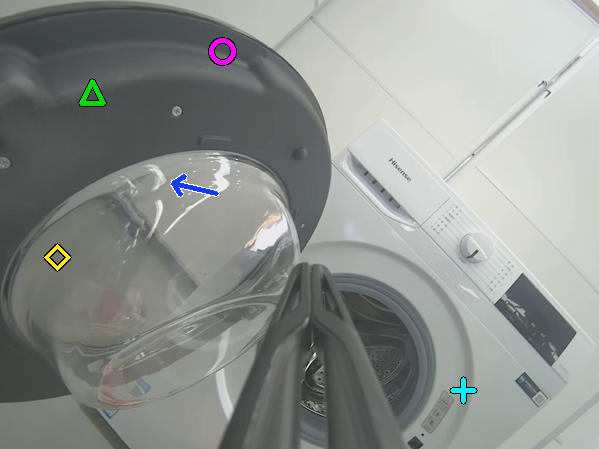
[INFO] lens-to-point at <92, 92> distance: 15.3 cm
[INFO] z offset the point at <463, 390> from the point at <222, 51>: 27.7 cm
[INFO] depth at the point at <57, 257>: 18.2 cm
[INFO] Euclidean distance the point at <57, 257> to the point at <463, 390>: 54.2 cm
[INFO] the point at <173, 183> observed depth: 20.0 cm
